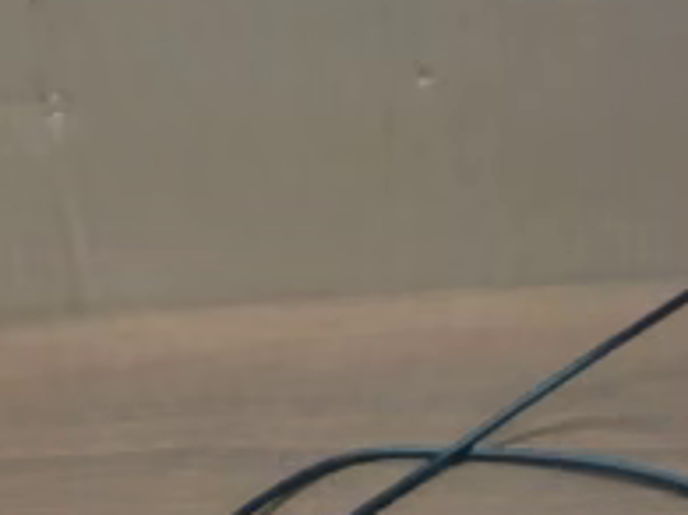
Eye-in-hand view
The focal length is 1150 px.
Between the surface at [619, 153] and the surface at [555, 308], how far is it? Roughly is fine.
83 millimeters

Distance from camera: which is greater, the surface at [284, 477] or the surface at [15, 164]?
the surface at [15, 164]

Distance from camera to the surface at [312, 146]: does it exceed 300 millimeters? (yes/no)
yes

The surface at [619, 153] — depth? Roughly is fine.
617 millimeters

